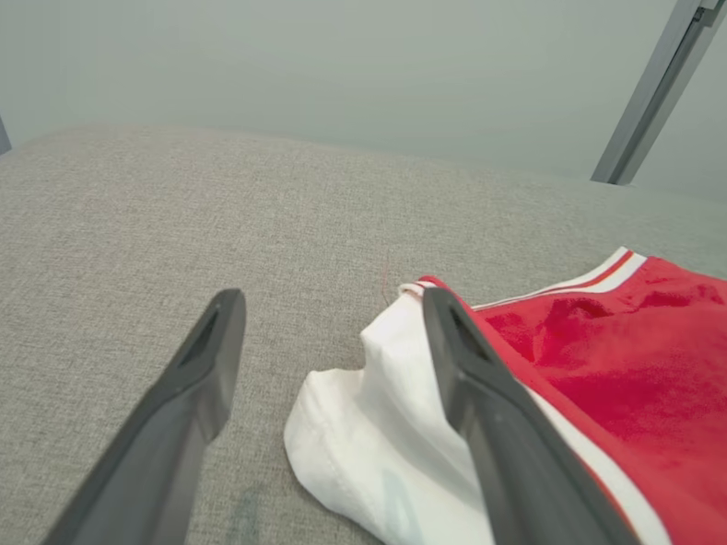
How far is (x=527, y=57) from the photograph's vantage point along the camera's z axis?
1.964 feet

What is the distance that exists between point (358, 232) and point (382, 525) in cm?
17.0

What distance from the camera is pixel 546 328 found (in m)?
0.221

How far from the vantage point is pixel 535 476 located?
64 millimetres

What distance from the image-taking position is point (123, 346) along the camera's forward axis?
192 mm

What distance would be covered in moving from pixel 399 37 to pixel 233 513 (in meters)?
0.598

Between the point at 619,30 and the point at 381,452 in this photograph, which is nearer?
the point at 381,452

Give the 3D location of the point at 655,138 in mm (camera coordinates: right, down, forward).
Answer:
(423, -194, 665)

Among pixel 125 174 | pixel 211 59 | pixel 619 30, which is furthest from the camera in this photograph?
pixel 211 59

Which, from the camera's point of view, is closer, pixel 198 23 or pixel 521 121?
pixel 198 23

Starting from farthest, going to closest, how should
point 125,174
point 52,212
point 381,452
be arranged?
point 125,174 → point 52,212 → point 381,452

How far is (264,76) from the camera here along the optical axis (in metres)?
0.637

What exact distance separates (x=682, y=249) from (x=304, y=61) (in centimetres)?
51.0

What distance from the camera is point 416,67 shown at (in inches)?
24.24

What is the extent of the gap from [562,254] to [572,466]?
0.241 m

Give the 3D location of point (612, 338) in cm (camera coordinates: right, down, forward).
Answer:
(11.0, 3.0, 20.5)

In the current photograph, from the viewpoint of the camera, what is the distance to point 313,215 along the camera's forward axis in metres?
0.288

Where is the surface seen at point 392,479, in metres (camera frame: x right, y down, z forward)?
(0.010, 0.070, 0.153)

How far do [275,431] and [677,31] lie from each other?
27.27 inches

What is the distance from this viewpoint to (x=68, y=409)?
168 millimetres

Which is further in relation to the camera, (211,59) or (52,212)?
(211,59)

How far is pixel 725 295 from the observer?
0.242m

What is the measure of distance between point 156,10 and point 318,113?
254 mm
